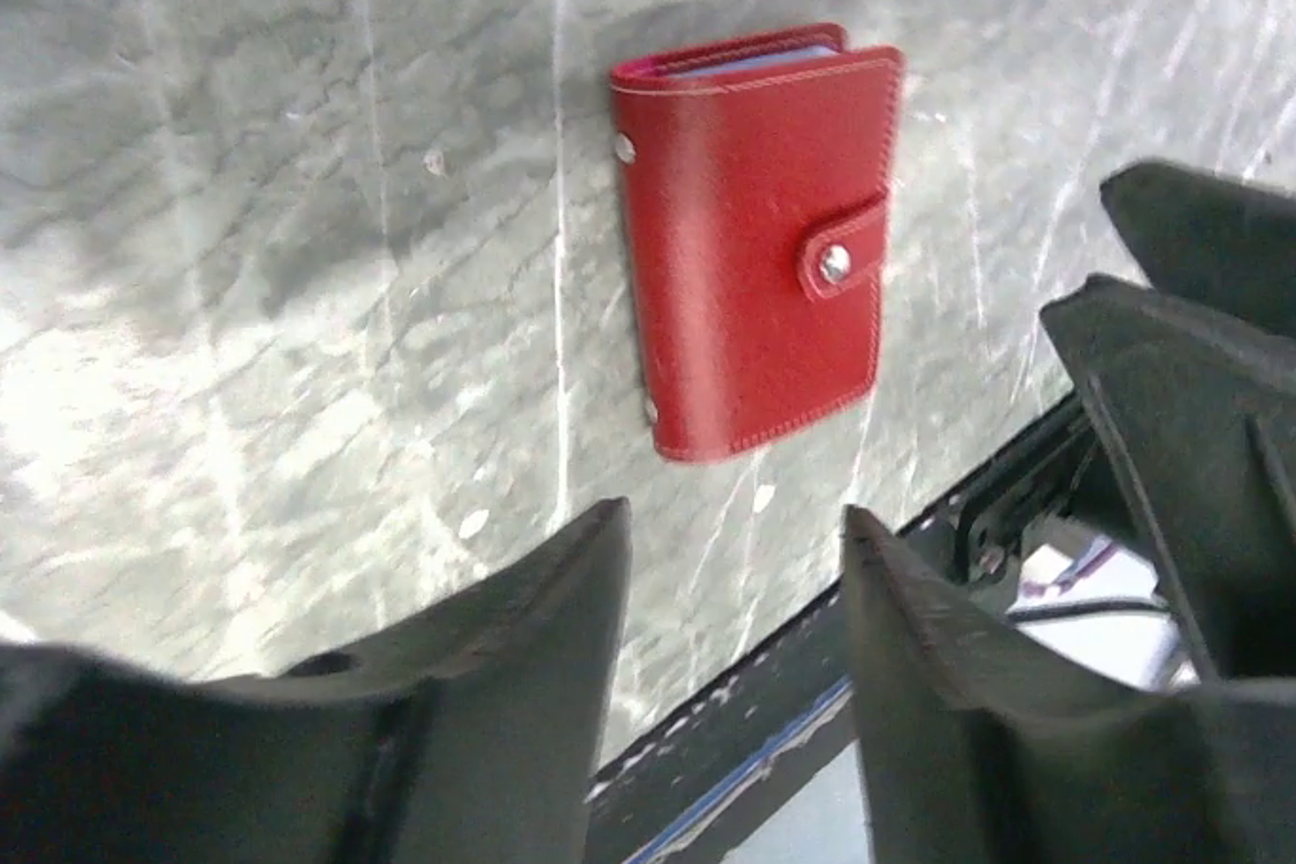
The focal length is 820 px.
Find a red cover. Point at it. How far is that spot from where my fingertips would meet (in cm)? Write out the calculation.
Where the fingertips would meet: at (733, 520), depth ~ 14.9 cm
Red cover: at (755, 148), depth ~ 19.3 cm
Forward = object depth - fingertip depth = 19.3 - 14.9 = 4.4 cm
Right of the fingertips ~ 0.3 cm
Down from the fingertips ~ -8.2 cm
Distance = sqrt(forward**2 + right**2 + down**2) = sqrt(4.4**2 + 0.3**2 + (-8.2)**2) = 9.3 cm
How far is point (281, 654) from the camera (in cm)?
20.1
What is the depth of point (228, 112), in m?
0.146
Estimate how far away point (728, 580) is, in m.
0.302
